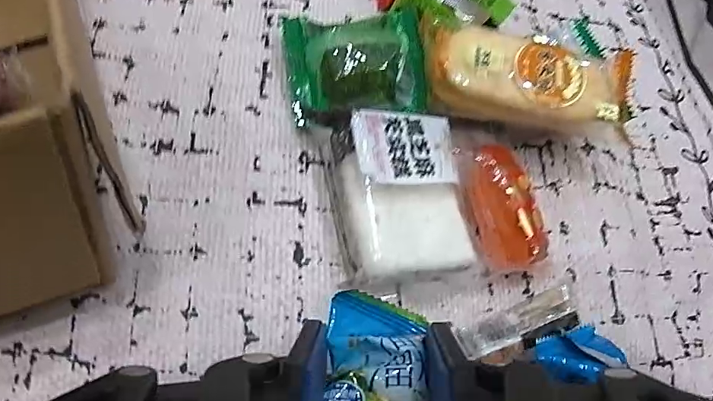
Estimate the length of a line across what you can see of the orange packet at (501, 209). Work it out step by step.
True size ≈ 5.4 cm
Opposite edges: (481, 144), (521, 271)
Apparent size = √((521 - 481)² + (271 - 144)²) = 133 px
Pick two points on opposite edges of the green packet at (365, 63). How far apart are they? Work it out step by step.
True size ≈ 5.9 cm
Opposite edges: (286, 73), (424, 56)
Apparent size = √((424 - 286)² + (73 - 56)²) = 139 px
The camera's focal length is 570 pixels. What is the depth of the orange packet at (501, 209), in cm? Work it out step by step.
Depth = focal length · true size / apparent size = 570 · 5.4 / 133 = 23.1 cm
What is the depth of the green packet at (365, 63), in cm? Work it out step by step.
Depth = focal length · true size / apparent size = 570 · 5.9 / 139 = 24.2 cm
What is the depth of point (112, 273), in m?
0.160
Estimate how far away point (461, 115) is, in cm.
23.9
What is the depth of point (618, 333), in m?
0.227
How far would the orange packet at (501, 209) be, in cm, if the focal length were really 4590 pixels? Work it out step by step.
Depth = focal length · true size / apparent size = 4590 · 5.4 / 133 = 186.4 cm
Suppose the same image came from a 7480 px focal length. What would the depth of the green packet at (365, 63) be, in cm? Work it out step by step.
Depth = focal length · true size / apparent size = 7480 · 5.9 / 139 = 317.5 cm
